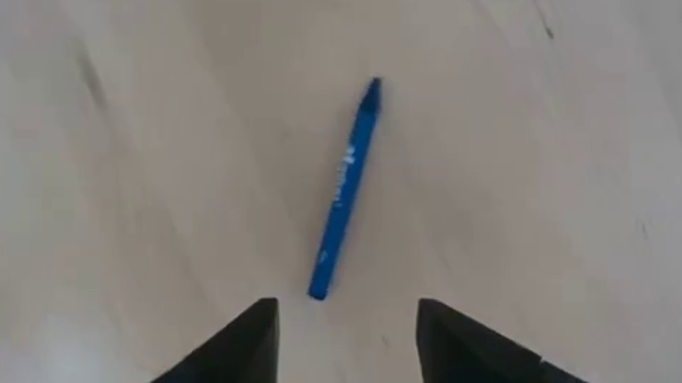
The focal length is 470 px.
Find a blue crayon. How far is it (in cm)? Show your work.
Position in the image: (346, 191)
Edges: (316, 299), (377, 78)
Apparent span = sqrt((377 - 316)^2 + (299 - 78)^2) = 229 px
Actual span ≈ 9.0 cm
Distance from the camera = focal length * actual span / apparent span = 470 * 9.0 / 229 = 18.5 cm
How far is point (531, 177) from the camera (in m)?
0.17
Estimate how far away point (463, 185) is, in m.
0.18
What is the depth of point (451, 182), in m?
0.18
